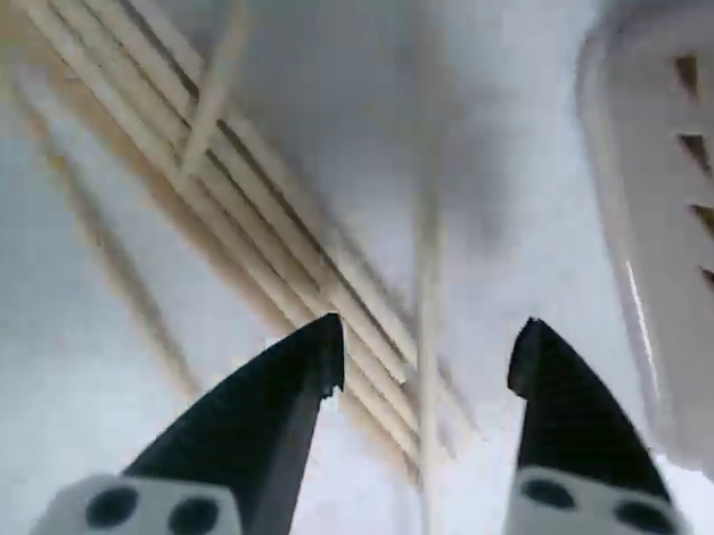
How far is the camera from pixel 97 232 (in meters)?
0.135

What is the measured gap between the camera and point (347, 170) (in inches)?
5.52

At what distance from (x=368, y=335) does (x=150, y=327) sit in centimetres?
6.1

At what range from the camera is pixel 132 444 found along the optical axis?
0.492 feet

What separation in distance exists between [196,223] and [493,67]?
8.9cm

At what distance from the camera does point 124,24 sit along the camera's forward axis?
12.5cm

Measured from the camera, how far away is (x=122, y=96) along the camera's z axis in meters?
0.128

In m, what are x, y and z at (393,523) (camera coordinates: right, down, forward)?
(0.012, 0.084, 0.170)

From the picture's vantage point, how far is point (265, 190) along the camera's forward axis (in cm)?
13.8

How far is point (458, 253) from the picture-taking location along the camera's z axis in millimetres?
151

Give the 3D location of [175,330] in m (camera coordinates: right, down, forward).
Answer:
(-0.050, 0.018, 0.144)

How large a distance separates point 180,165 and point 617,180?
4.88 inches

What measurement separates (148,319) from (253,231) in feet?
0.123

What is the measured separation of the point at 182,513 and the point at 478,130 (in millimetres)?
116

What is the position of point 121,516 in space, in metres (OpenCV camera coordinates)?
(-0.033, 0.035, 0.073)

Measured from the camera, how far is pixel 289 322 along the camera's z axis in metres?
0.149

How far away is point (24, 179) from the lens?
13.0 centimetres
